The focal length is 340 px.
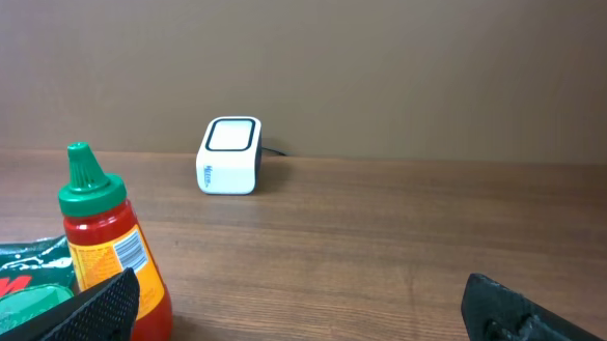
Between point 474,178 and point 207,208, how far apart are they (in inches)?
16.86

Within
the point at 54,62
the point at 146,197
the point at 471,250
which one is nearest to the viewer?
the point at 471,250

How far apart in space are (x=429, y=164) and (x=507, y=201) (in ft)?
0.488

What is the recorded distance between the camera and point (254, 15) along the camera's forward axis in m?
0.542

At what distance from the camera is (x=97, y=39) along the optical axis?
588 mm

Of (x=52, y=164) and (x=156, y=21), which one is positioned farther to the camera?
(x=52, y=164)

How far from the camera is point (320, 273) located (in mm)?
363

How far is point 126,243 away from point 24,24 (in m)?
0.606

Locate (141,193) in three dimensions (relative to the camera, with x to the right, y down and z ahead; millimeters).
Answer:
(-253, 36, 524)

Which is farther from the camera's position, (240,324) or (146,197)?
(146,197)

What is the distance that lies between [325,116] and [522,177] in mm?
343

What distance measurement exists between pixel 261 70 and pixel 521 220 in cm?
45.4

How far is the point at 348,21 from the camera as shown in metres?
0.531

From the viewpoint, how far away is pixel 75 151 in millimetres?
216

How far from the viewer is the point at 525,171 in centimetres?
57.5

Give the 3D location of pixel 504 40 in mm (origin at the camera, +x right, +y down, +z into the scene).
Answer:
(313, -202, 518)

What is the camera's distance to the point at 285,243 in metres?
0.410

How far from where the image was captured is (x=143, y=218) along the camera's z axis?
1.522ft

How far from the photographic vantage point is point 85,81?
0.625m

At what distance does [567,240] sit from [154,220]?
525mm

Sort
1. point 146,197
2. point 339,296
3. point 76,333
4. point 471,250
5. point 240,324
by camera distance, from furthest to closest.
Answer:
point 146,197, point 471,250, point 339,296, point 240,324, point 76,333

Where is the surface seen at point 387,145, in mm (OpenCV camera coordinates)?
(153, -46, 616)

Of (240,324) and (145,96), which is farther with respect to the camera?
(145,96)
